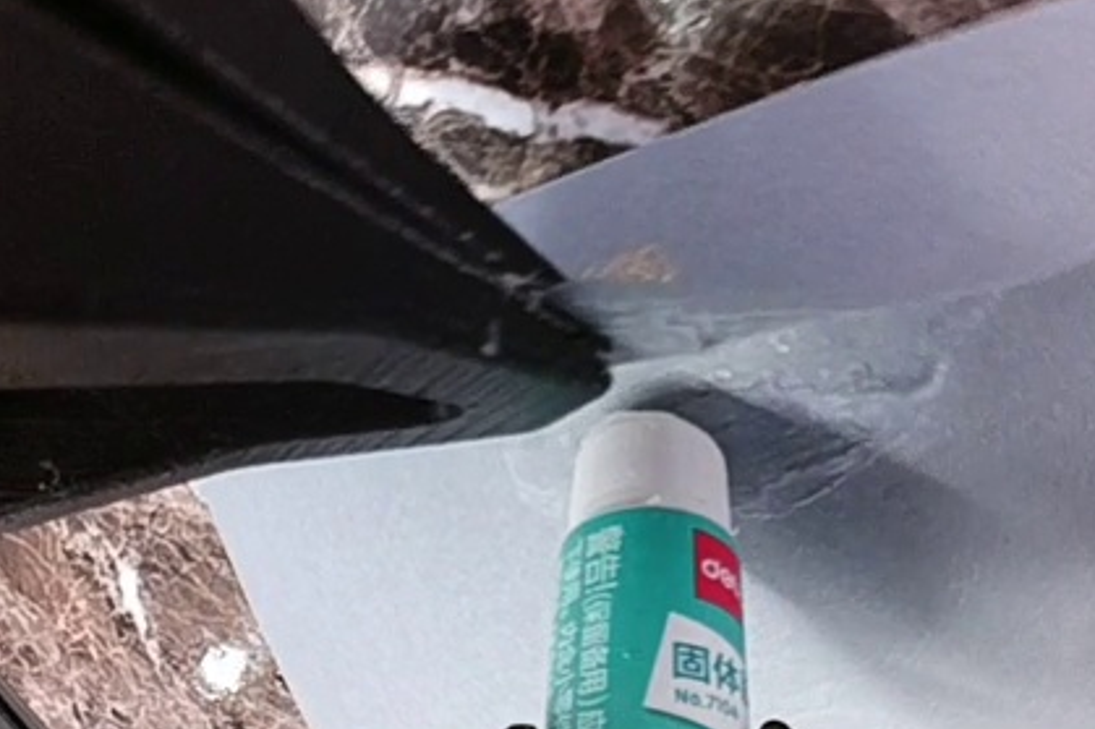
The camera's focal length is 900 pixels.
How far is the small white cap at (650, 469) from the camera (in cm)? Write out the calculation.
Real size ≈ 2.0 cm
Endpoints: (576, 468), (725, 471)
Size in pixels = √((725 - 576)² + (471 - 468)²) = 149 px
Depth = focal length · real size / size in pixels = 900 · 2.0 / 149 = 12.1 cm
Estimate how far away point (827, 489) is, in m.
0.124
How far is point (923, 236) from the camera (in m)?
0.115
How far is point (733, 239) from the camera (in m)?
0.122
